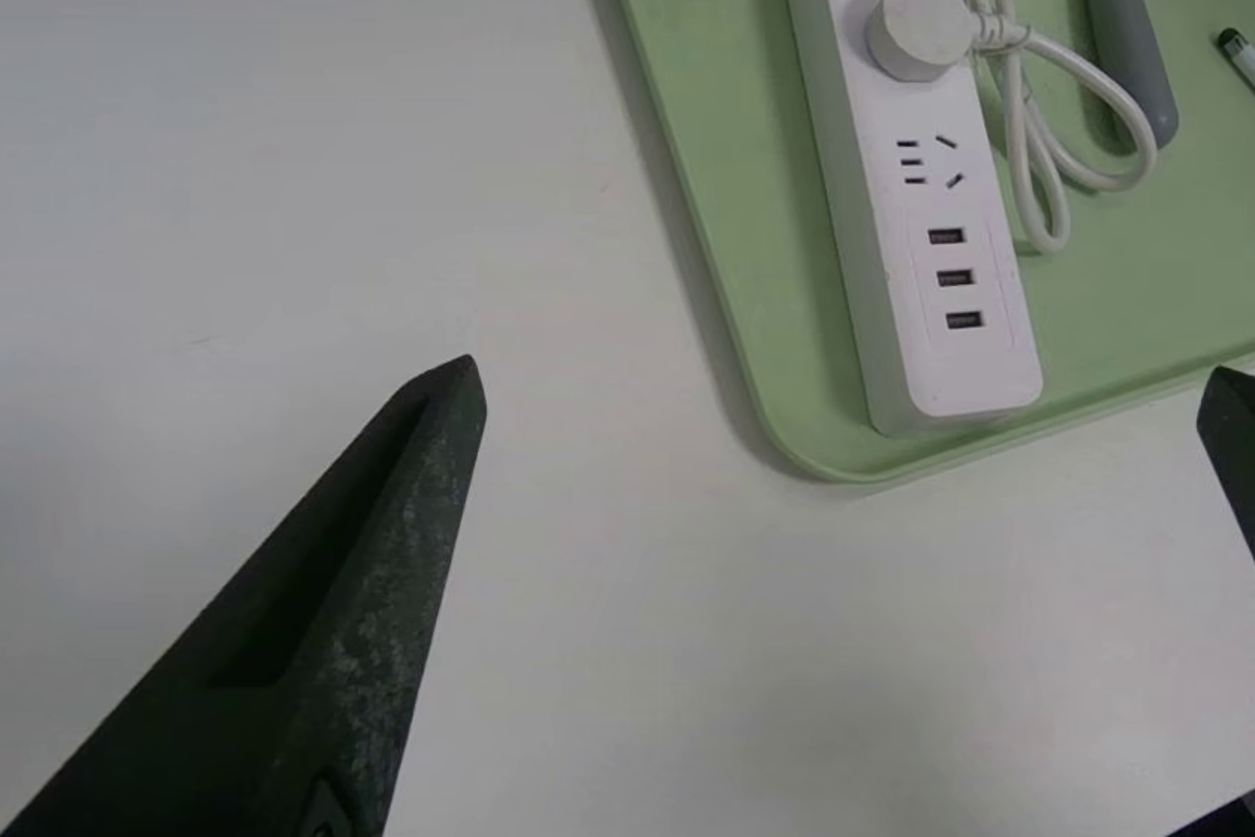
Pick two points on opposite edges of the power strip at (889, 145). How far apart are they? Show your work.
Real span ≈ 5.5 cm
Edge pixels: (821, 159), (984, 127)
Span in the image = √((984 - 821)² + (159 - 127)²) = 166 px
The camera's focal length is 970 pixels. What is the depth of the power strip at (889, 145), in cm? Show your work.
Distance = focal length · real span / span in the image = 970 · 5.5 / 166 = 32.1 cm
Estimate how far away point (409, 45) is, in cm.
30.0
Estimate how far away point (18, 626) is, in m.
0.237
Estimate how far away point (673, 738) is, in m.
0.279
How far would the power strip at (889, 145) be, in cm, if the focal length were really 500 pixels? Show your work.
Distance = focal length · real span / span in the image = 500 · 5.5 / 166 = 16.6 cm
